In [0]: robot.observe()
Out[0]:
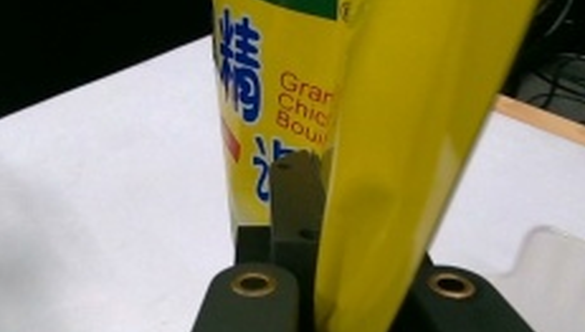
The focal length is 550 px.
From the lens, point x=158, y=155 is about 47.5 centimeters away.
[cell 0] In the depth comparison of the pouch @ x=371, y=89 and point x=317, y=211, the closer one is the pouch @ x=371, y=89.
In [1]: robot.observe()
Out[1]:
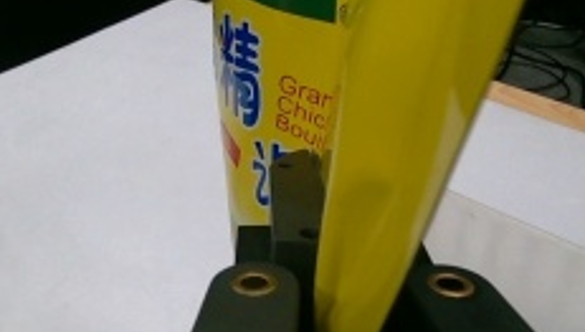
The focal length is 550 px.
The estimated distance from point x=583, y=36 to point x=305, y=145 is 198.6 centimeters.
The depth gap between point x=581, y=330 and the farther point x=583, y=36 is 161.8 centimeters.
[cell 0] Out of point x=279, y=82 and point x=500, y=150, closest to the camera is point x=279, y=82.
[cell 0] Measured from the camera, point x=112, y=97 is 56.8 centimeters away.
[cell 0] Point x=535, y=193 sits 40.0 centimeters from the camera.
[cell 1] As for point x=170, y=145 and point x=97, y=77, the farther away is point x=97, y=77.
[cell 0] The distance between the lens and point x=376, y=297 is 6.8 centimeters.
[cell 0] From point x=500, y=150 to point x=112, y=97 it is 37.8 centimeters.
